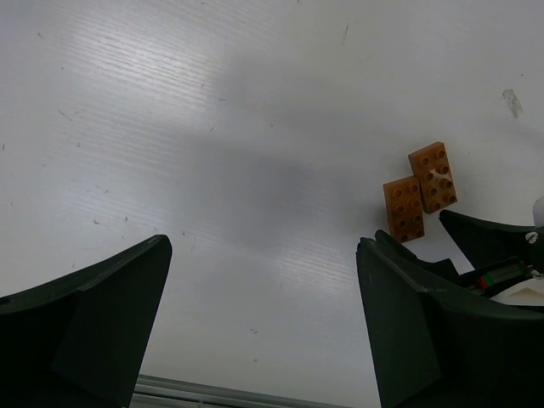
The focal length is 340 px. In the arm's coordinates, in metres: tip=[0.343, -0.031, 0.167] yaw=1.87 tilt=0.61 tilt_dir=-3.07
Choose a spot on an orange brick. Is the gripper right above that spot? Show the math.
Orange brick: at (403, 199)
Where the gripper would land: (239, 175)
Error right in the image ≈ 0.154 m
Error up in the image ≈ -0.023 m
Image right, in the arm's axes = (cos(yaw), sin(yaw)) = (cos(1.87), sin(1.87)) = (-0.295, 0.956)
Image up, in the arm's axes = (-sin(yaw), cos(yaw)) = (-0.956, -0.295)
Move = error right · image right + error up · image up = 0.154 · (-0.295, 0.956) + (-0.023) · (-0.956, -0.295) = (-0.023, 0.154) m
New position = tip + move = (0.343, -0.031) + (-0.023, 0.154) = (0.320, 0.123) m
Distance to move = √((-0.023)² + 0.154²) = 0.156 m
Lined up (within 0.02 m)? 0.156 ≥ 0.02, so no
